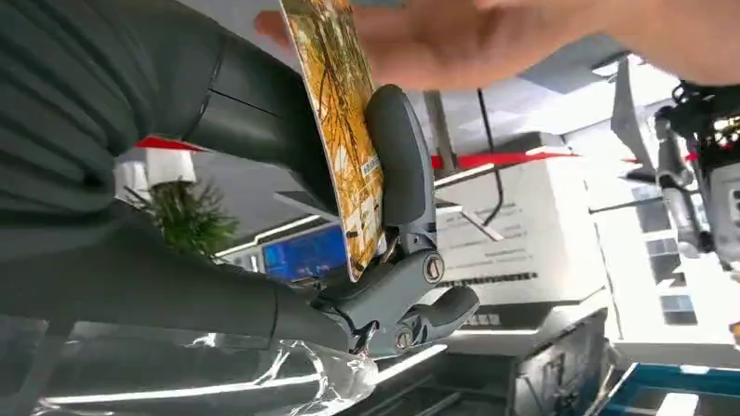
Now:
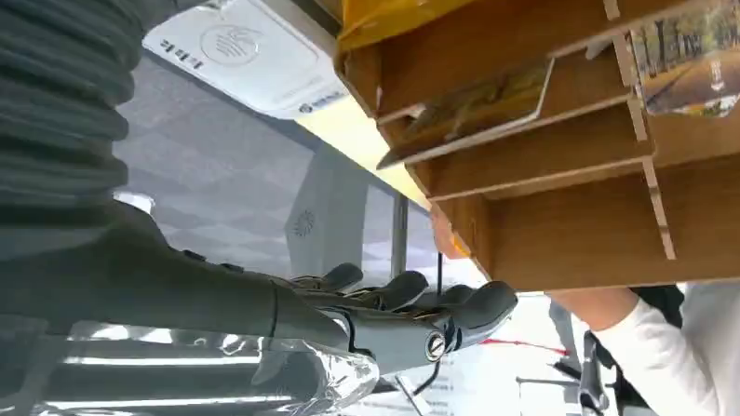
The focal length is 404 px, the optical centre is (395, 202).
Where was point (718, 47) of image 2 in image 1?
out of view
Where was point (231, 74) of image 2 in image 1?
out of view
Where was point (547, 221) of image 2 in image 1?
out of view
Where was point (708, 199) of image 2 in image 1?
out of view
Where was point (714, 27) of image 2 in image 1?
out of view
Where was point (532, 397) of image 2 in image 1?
[609, 224]
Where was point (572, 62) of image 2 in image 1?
out of view
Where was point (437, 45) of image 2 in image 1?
out of view
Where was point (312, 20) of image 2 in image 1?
out of view
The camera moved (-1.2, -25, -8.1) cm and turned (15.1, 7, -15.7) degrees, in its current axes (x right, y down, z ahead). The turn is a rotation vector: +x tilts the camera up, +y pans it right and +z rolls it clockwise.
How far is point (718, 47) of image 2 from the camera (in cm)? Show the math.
Match in image 1: out of view, so can't triangulate
Depth by eye ≈ 17.0 cm
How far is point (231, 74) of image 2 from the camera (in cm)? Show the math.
Match in image 1: out of view, so can't triangulate
Depth by eye ≈ 23.8 cm
